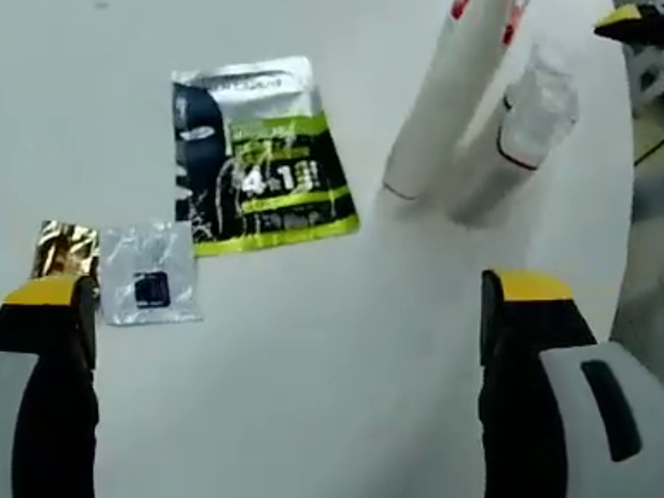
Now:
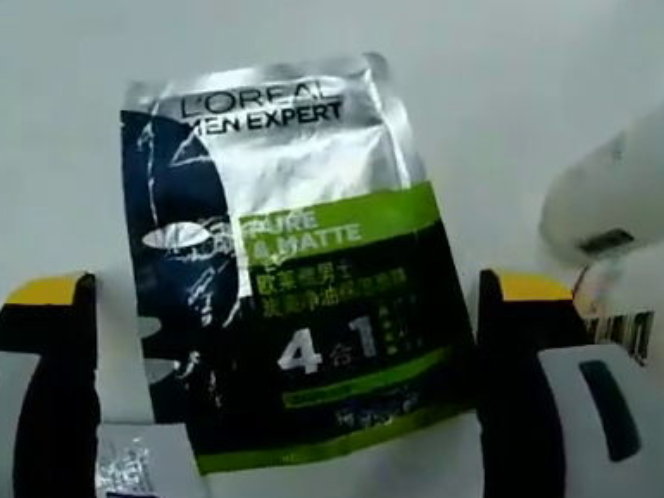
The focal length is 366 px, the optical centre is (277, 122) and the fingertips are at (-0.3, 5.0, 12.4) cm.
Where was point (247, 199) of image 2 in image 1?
[232, 116]
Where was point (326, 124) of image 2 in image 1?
[274, 88]
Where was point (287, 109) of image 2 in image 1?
[254, 82]
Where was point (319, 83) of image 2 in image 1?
[270, 73]
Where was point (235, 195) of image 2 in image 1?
[226, 115]
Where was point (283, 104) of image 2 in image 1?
[252, 80]
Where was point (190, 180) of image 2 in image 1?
[206, 108]
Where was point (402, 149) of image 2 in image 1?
[312, 100]
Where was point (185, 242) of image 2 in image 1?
[202, 135]
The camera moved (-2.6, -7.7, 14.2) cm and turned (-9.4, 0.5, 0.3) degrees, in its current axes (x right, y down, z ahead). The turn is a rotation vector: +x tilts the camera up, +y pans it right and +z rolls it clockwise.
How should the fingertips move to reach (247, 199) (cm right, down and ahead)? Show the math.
Match in image 1: (232, 116)
Lens distortion: small
Corrected for the turn = (232, 116) rotated by (9.4, -0.5, -0.3) degrees = (228, 55)
Shift in y = 55 - 199 = -144 px
Pixels from centre = 55 - 122 = -67 px
Depth = (focal length × move down - pixels from centre × move ahead) / shift = (366 × (-7.7) - (-67) × 14.2) / (-144) = (-2818.2 - (-951.4)) / (-144) = -1866.8 / (-144) = 13.0 cm
Right of the camera = (x - centre x) × depth / focal length = (247 - 277) × 13.0 / 366 = -1.1 cm
Down from the camera = (y - centre y) × depth / focal length = (199 - 122) × 13.0 / 366 = 2.7 cm
Offset = (right, down, depth) - fingertips = (-1.1, 2.7, 13.0) - (-0.3, 5.0, 12.4) = (-0.8, -2.3, 0.6) cm
Would the fingertips close on that exact spot? no
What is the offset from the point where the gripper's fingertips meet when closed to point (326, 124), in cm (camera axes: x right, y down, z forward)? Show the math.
Match in image 1: (274, 88)
Lens distortion: small
Corrected for the turn = (274, 88) rotated by (9.4, -0.5, -0.3) degrees = (270, 26)
Shift in y = 26 - 124 = -98 px
Pixels from centre = 26 - 122 = -96 px
Depth = (focal length × move down - pixels from centre × move ahead) / shift = (366 × (-7.7) - (-96) × 14.2) / (-98) = (-2818.2 - (-1363.2)) / (-98) = -1455 / (-98) = 14.8 cm
Right of the camera = (x - centre x) × depth / focal length = (326 - 277) × 14.8 / 366 = 2.0 cm
Down from the camera = (y - centre y) × depth / focal length = (124 - 122) × 14.8 / 366 = 0.1 cm
Offset = (right, down, depth) - fingertips = (2.0, 0.1, 14.8) - (-0.3, 5.0, 12.4) = (2.3, -4.9, 2.4) cm
Would the fingertips close on that exact spot? no
